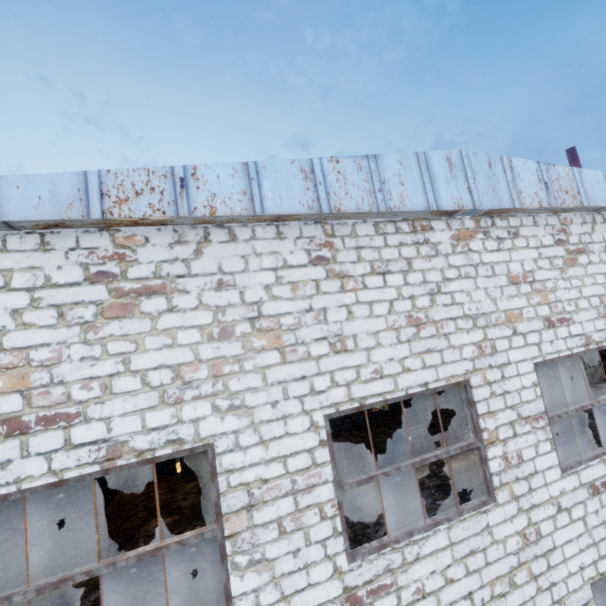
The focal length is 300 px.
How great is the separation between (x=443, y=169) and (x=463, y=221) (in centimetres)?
109

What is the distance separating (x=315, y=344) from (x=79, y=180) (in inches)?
154

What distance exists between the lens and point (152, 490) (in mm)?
10812

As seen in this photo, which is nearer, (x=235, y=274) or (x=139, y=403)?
(x=139, y=403)

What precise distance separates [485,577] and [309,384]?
431 cm

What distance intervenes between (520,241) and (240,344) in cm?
621

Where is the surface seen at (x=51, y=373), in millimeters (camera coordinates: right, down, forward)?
(-3085, 866, 3719)

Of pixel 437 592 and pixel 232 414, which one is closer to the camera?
pixel 232 414

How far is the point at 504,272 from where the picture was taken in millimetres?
6188

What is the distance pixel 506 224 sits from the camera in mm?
6438

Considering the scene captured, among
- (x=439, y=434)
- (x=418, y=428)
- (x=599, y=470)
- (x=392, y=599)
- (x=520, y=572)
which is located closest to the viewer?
(x=392, y=599)

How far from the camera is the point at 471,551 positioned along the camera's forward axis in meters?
4.93

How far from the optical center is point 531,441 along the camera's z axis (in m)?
5.66

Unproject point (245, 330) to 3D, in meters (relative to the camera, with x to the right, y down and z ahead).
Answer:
(-0.85, 0.41, 4.48)

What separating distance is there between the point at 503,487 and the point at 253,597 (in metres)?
4.42

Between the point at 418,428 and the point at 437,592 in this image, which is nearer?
the point at 437,592

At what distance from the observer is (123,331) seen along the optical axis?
4.02 m

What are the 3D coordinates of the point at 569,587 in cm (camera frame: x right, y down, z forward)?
(471, 503, 535)

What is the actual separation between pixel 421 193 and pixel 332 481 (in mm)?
5049

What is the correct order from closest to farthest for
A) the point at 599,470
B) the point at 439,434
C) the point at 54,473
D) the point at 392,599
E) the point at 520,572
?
the point at 54,473 < the point at 392,599 < the point at 520,572 < the point at 599,470 < the point at 439,434

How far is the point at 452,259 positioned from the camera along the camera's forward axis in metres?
5.85

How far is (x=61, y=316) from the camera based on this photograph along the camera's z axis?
3846 mm

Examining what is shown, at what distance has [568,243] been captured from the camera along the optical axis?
272 inches
